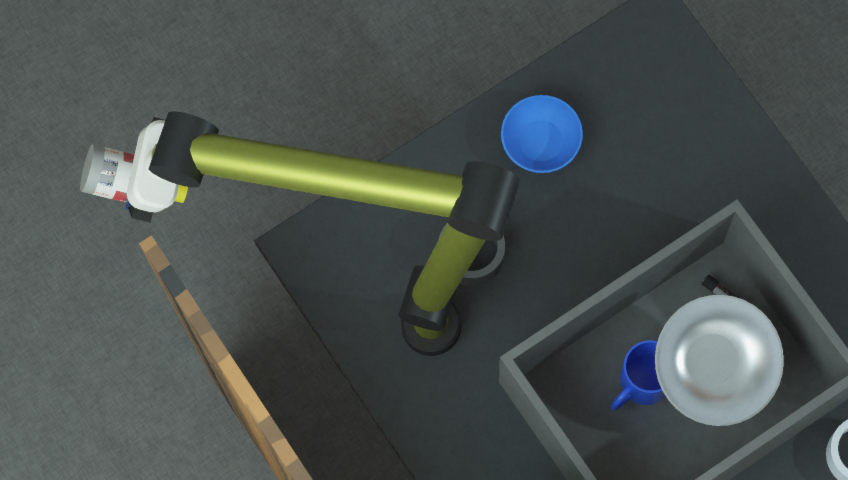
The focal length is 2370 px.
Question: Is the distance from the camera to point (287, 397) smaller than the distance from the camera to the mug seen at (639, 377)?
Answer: Nope

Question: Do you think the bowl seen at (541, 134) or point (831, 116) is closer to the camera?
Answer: The bowl seen at (541, 134)

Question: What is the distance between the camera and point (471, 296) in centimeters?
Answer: 345 centimeters

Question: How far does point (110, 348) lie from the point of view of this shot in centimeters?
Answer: 408 centimeters

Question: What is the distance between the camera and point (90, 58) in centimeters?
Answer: 422 centimeters

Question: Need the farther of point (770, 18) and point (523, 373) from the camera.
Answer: Point (770, 18)

